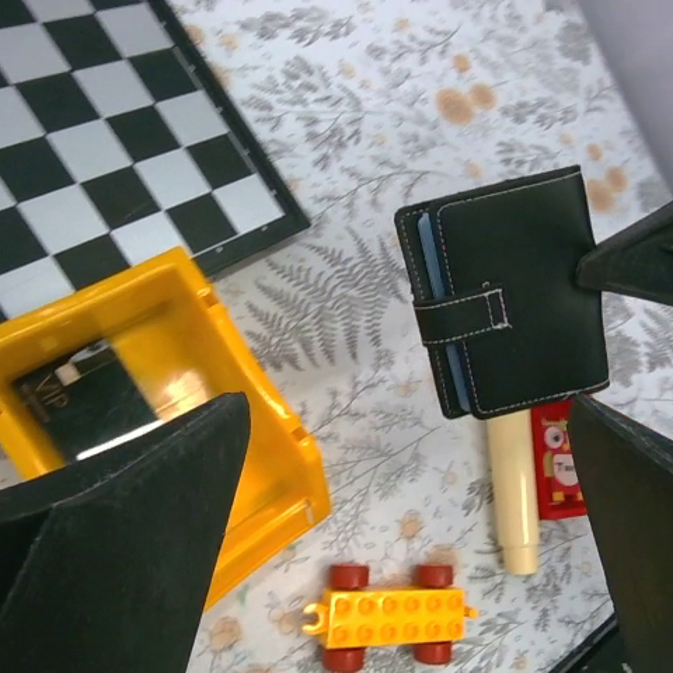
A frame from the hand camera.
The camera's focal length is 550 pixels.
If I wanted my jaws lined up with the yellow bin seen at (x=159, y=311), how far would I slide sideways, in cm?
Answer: Left 16.3 centimetres
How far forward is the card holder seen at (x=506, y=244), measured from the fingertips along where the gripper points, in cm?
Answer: Approx. 10.7 centimetres
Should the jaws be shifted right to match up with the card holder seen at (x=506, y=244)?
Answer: Yes
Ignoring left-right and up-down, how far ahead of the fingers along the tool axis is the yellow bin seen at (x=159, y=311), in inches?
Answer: Approx. 6.2 inches
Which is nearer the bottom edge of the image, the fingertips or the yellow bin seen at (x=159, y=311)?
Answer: The fingertips
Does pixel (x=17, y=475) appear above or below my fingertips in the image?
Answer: Below
